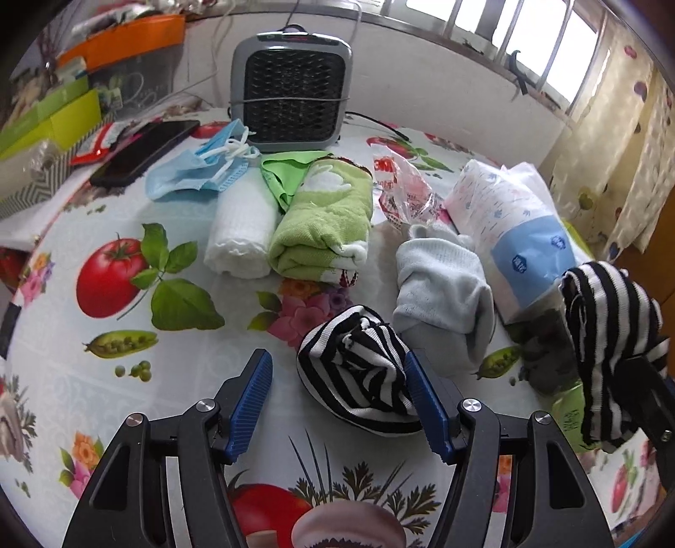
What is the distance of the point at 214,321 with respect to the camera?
12.9cm

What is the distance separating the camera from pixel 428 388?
8.6 cm

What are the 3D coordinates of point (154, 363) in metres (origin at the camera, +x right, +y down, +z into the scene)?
(-0.095, 0.040, 0.107)

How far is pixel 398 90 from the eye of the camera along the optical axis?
431 millimetres

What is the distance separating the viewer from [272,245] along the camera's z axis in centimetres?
13.2

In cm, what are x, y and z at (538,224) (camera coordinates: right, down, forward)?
(14.7, -4.5, 14.3)

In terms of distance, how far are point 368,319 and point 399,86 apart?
0.554 metres

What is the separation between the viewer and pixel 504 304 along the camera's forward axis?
0.542 ft

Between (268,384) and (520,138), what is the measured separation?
758mm

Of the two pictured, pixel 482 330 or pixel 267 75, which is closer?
pixel 482 330

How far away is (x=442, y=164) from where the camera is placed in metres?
0.325

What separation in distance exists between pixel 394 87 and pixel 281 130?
38.8 cm

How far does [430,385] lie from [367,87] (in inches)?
22.69

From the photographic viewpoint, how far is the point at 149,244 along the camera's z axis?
0.147m

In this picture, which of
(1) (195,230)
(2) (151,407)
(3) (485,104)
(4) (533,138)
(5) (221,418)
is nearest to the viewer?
(5) (221,418)

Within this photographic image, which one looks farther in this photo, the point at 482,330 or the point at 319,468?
the point at 482,330

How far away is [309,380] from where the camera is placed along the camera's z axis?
0.107 metres

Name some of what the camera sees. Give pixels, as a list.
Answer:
- table (104, 380)
